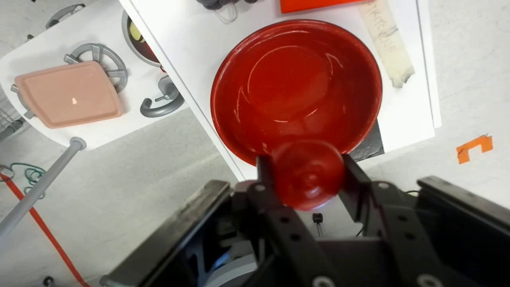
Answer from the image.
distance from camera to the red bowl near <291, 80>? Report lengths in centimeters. 31.1 cm
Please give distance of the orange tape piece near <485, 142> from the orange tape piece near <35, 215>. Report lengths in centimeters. 237.2 cm
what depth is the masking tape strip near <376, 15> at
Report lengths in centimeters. 27.7 cm
